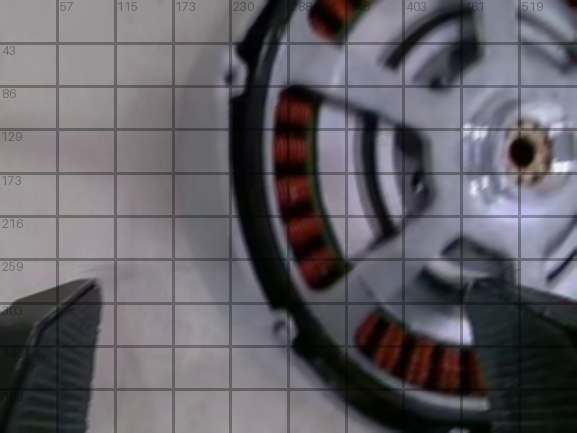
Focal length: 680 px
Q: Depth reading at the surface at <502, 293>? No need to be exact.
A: 97 mm.
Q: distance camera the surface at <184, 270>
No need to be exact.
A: 129 mm.
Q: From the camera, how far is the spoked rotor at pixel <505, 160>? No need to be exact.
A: 129 mm.
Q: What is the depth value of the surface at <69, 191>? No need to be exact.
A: 121 mm.
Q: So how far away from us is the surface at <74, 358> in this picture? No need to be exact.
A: 89 mm.
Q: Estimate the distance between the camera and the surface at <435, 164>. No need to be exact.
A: 126 mm.
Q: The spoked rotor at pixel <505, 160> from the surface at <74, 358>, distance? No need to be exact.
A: 84 mm.
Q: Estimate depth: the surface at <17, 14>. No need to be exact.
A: 118 mm.
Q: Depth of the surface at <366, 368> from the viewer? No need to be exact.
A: 123 mm.
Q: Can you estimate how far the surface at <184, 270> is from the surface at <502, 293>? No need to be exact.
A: 59 mm.
